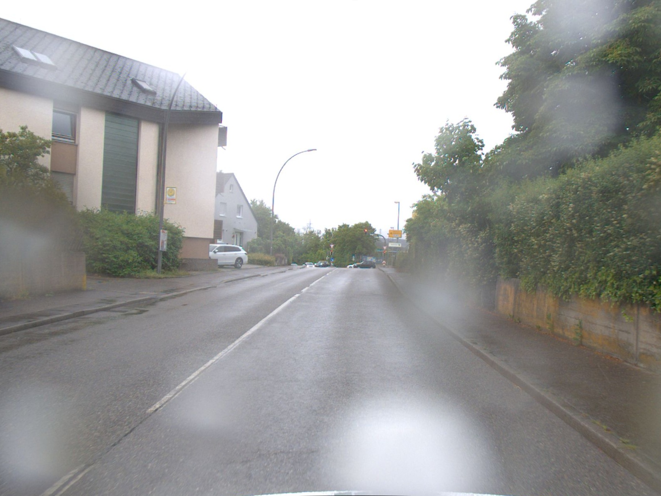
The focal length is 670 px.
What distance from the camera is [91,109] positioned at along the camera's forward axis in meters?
31.2

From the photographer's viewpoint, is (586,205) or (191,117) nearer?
(586,205)

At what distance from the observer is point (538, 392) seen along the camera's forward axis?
7109 mm

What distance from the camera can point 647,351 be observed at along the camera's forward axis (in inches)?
332

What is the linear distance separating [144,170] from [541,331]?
84.8 feet

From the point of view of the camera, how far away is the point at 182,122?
3569 centimetres

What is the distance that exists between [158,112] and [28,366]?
89.1 feet

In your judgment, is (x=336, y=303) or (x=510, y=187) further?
(x=336, y=303)

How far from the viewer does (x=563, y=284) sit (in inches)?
447

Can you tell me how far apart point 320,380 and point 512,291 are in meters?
8.26

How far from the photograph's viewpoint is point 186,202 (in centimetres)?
3772

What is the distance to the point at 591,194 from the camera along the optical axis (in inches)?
385

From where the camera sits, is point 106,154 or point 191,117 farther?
point 191,117

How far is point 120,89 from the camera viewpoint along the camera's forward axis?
33650mm

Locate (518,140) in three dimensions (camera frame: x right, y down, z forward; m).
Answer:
(5.08, -2.77, 17.85)

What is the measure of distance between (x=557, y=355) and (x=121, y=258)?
2134 centimetres

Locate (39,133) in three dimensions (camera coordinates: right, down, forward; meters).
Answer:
(-12.62, -4.73, 29.33)

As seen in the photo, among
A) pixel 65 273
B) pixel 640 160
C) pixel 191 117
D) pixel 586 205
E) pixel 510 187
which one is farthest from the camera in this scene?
pixel 191 117

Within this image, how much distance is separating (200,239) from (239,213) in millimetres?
32934

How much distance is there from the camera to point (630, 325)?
29.1 feet

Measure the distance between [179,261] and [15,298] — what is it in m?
16.5

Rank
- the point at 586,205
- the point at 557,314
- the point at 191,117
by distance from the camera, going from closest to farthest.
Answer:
the point at 586,205 → the point at 557,314 → the point at 191,117

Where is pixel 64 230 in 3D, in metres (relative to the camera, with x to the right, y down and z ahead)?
(-7.04, -0.46, 17.88)
